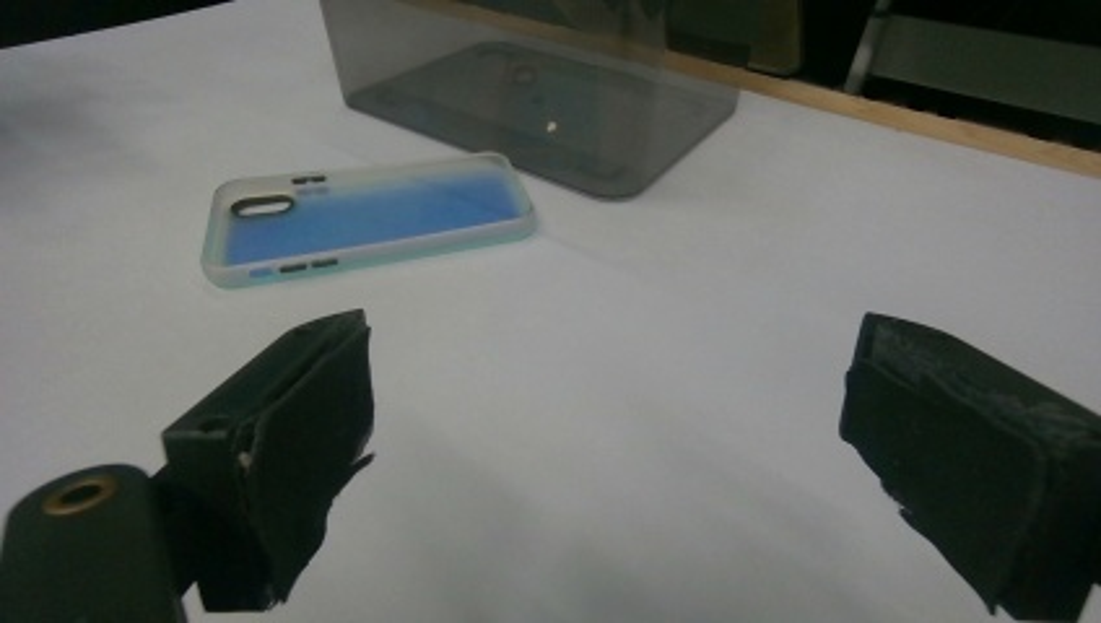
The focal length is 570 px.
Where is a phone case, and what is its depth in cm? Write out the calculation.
Pixel: (307, 224)
Endpoints: (206, 238), (525, 192)
Span in the image = √((525 - 206)² + (238 - 192)²) = 322 px
Actual span ≈ 15.4 cm
Distance = focal length · actual span / span in the image = 570 · 15.4 / 322 = 27.3 cm
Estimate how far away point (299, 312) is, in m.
0.228
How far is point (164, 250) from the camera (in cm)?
25.7
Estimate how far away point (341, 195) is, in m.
0.293
